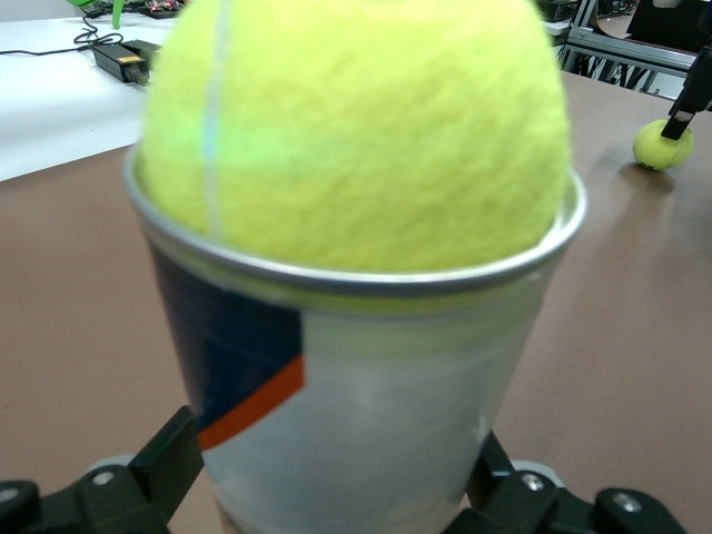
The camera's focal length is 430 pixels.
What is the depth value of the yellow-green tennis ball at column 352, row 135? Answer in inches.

~2.4 inches.

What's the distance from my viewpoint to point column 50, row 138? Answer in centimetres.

~51.5 centimetres.

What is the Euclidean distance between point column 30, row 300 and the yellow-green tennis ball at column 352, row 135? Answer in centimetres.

~34.8 centimetres.

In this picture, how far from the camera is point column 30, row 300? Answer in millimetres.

~311 millimetres.

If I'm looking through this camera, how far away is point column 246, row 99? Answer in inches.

~2.4 inches.

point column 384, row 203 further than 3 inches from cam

No.

